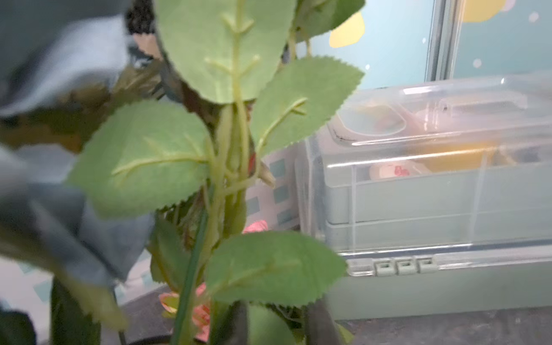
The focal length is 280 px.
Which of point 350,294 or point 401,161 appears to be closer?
point 401,161

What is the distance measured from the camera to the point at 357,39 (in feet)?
1.54

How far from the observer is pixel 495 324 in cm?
33.1

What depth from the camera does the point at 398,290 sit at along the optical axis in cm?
29.8

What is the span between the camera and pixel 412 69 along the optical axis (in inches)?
22.12

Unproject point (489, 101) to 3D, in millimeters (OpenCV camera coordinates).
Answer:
(239, -75, 318)

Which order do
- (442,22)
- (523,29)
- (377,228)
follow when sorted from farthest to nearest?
(442,22) > (523,29) > (377,228)

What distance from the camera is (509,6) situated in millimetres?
447

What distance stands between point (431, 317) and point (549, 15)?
17.31 inches

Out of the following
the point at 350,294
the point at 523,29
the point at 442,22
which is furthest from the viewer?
the point at 442,22

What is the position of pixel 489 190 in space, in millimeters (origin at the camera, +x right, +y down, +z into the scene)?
(191, 14, 257)

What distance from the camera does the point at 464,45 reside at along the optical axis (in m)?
0.53

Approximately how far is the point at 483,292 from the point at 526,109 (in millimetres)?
183

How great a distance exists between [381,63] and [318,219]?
1.188ft

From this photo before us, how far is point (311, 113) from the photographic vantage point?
0.09 metres

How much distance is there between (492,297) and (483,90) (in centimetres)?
22.1

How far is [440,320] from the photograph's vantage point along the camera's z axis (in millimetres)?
342

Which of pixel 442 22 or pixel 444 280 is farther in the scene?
pixel 442 22

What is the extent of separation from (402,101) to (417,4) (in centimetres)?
28.1

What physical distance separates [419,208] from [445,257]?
0.178 ft

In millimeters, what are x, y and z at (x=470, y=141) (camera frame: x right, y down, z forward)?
(170, -26, 249)

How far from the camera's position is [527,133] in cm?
25.0
